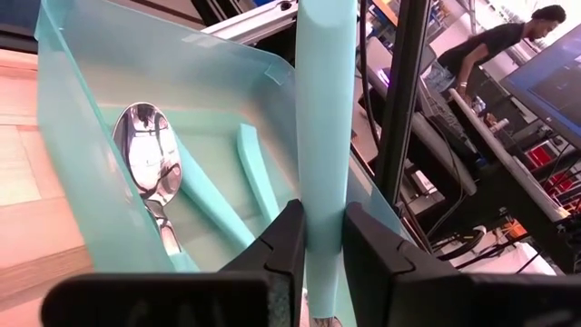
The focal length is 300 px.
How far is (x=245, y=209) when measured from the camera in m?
0.218

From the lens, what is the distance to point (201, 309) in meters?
0.036

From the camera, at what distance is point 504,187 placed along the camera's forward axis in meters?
0.556

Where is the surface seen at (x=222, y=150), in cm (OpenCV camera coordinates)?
(-5.4, -1.1, 23.7)

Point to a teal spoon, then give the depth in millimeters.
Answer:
(326,119), 79 millimeters

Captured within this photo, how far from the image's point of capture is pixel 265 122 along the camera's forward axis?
11.16 inches

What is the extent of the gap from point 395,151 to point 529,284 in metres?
0.217

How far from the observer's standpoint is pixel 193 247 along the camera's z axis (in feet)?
0.570

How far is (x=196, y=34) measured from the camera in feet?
0.628

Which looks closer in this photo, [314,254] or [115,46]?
[314,254]

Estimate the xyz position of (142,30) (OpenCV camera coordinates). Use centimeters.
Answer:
(-8.5, -7.7, 16.7)

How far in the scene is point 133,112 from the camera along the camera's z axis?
150 mm

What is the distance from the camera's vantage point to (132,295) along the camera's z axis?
36mm

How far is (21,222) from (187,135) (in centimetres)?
11.2

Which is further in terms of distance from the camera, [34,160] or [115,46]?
[115,46]

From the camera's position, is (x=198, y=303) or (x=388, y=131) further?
(x=388, y=131)

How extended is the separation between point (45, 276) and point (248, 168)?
0.138m

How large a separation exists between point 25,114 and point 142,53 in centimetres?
7.0
